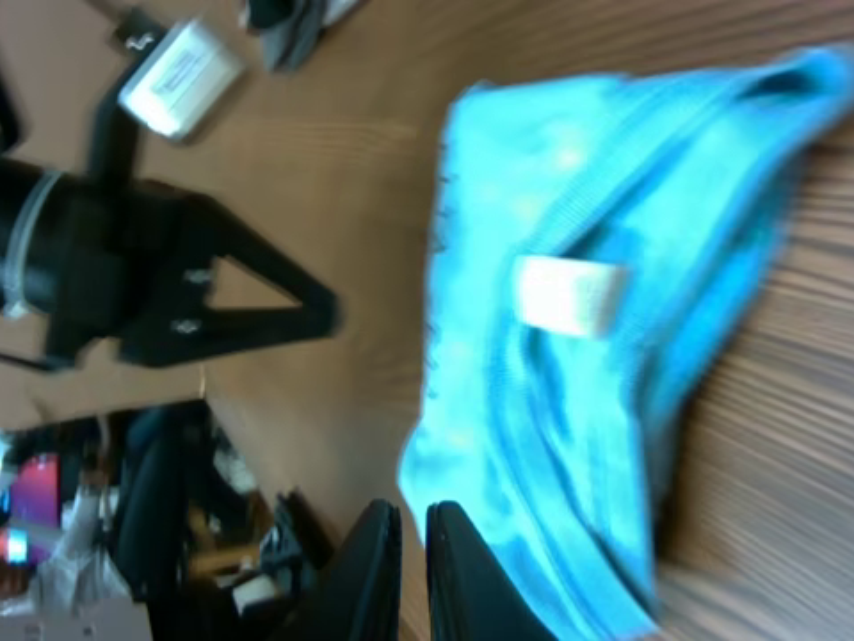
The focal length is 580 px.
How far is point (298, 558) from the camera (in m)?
0.499
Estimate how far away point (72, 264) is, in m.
0.196
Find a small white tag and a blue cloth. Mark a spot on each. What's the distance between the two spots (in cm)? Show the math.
Small white tag: pixel (568, 291), depth ≈ 21.1 cm
Blue cloth: pixel (620, 170), depth ≈ 19.9 cm
Difference across the image ≈ 4.4 cm
Depth difference = 21.1 - 19.9 = 1.2 cm
Straight-line distance = sqrt(difference across the image^2 + depth difference^2) = sqrt(4.4^2 + 1.2^2) = 4.6 cm
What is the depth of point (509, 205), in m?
0.240
